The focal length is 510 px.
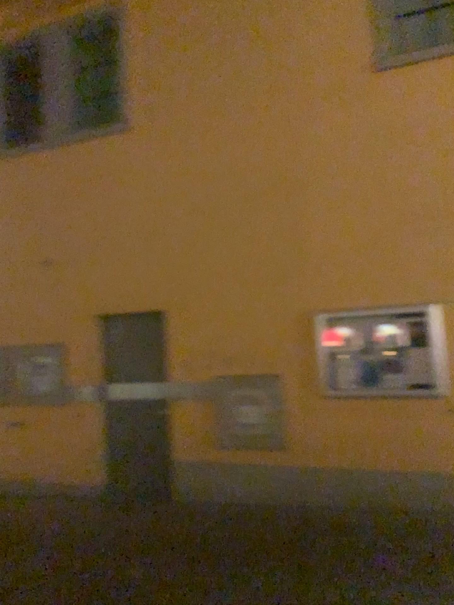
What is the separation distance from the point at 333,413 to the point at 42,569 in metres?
2.73

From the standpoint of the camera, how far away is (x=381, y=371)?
463cm

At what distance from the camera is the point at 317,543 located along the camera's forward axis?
12.9 feet

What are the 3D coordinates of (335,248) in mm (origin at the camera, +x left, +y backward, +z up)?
(-1041, -4852, 453)

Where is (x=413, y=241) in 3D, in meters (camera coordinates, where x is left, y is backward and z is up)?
(-1.69, -4.61, 0.49)

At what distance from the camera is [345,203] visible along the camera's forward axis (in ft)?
15.9

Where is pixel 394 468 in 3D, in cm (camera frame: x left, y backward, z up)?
(-150, -453, -152)

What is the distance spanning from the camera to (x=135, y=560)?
12.9ft

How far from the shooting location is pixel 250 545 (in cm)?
401

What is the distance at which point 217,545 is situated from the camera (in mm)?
4070

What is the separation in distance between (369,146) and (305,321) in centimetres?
176

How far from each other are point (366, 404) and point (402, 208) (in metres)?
1.81

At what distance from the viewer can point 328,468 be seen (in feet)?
15.6

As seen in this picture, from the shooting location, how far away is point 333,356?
478 cm

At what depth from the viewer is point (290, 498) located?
4.86 meters

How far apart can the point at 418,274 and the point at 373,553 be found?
92.0 inches
